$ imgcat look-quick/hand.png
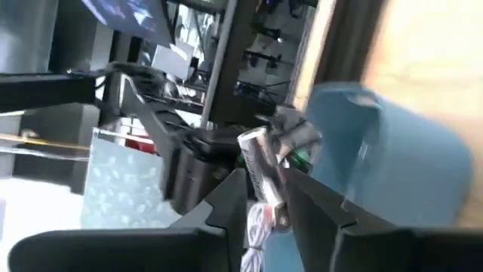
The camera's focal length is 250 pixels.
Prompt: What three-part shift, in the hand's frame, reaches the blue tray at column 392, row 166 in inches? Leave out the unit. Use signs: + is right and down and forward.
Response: (2.1, -0.2, 0.0)

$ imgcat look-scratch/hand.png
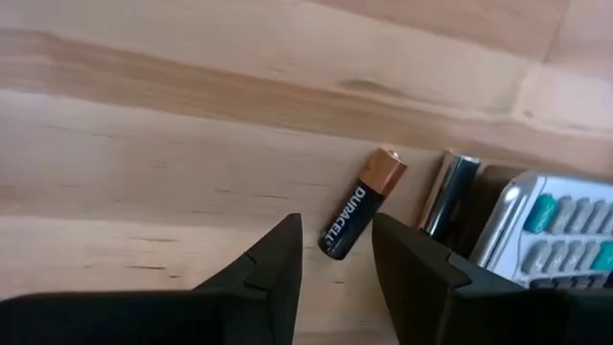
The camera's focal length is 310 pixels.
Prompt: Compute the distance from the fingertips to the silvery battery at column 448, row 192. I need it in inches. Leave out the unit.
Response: 2.2

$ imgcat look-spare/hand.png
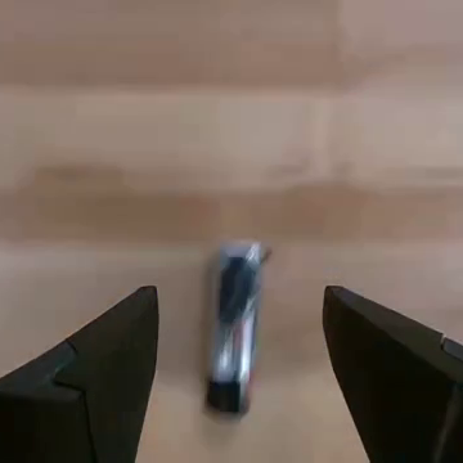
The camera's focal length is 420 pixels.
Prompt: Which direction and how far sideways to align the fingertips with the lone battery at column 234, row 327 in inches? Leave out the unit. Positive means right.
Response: -0.1

